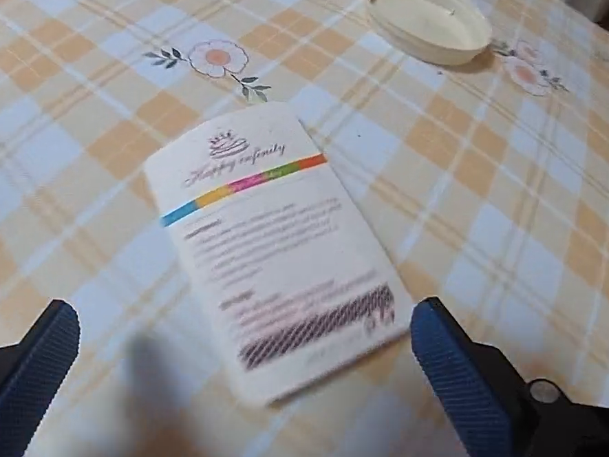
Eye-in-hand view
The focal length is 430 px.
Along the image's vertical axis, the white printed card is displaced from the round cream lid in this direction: down.
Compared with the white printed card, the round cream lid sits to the right in the photo.
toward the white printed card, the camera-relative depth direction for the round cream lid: closer
